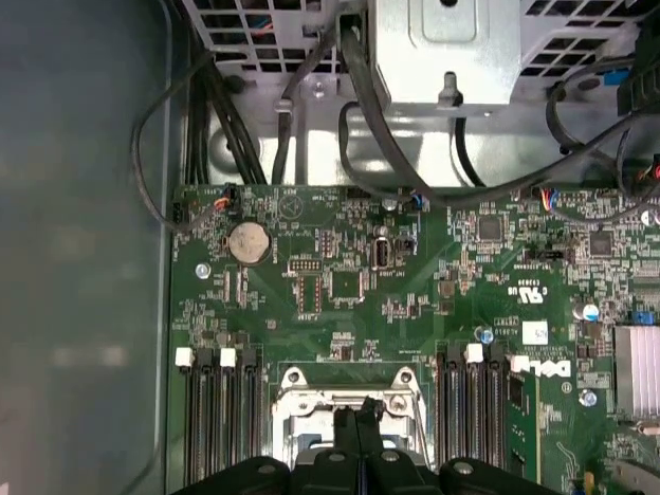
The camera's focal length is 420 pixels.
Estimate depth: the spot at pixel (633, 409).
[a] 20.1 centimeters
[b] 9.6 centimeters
[a]
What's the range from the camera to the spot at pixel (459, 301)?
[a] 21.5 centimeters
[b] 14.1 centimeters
[a]
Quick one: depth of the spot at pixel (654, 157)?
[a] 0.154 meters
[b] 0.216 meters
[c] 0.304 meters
[b]
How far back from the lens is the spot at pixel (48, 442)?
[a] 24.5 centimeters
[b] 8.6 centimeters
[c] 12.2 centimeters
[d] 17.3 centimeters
[c]
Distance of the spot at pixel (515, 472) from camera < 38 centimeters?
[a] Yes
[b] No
[a]
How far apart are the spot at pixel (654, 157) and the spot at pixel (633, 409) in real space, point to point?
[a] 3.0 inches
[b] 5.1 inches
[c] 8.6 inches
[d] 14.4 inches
[b]
